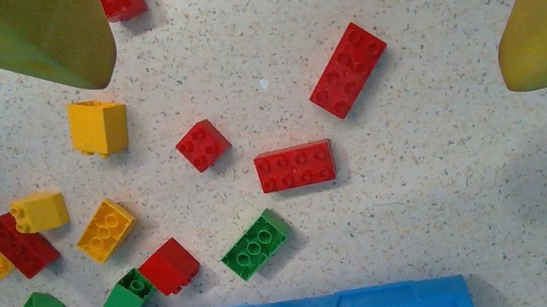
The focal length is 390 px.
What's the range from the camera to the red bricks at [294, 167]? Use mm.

~322 mm.

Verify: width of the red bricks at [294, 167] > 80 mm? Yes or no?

No.

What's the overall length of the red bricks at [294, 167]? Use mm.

~65 mm.

